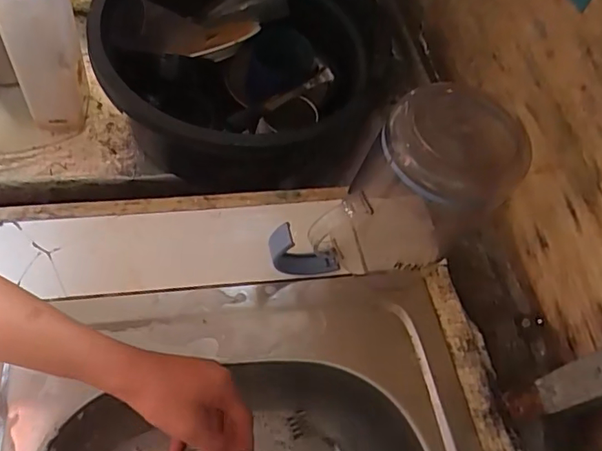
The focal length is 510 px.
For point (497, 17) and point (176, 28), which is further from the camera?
point (176, 28)

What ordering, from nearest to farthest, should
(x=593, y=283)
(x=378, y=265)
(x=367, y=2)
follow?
(x=593, y=283)
(x=378, y=265)
(x=367, y=2)

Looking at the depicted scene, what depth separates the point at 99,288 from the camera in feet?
1.655

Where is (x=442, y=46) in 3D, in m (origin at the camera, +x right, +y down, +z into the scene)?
(0.179, -0.236, 0.699)

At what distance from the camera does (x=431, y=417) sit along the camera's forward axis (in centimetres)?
51.8

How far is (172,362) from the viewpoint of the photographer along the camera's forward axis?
0.414 meters

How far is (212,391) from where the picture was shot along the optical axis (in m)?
0.413

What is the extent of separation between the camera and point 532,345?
1.889 feet

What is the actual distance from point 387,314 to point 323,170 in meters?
0.316

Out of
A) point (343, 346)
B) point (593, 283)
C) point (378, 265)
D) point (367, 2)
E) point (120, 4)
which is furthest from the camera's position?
point (367, 2)

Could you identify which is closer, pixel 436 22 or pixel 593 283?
pixel 593 283

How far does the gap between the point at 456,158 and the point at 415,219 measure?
0.714 ft

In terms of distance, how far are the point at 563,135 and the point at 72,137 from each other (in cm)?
67.9

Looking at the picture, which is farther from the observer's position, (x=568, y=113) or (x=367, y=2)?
(x=367, y=2)

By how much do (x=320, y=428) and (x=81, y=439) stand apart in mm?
263

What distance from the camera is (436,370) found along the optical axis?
1.791 ft

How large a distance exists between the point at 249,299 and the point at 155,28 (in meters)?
0.457

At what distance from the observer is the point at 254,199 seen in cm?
59.6

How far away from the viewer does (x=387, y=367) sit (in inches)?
21.04

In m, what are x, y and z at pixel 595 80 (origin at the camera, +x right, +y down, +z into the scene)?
(0.230, -0.117, 0.448)

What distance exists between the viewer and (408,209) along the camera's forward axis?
0.627 meters

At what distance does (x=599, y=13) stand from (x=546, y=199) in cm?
16.8

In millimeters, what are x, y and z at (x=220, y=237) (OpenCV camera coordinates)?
(-93, 14, 567)
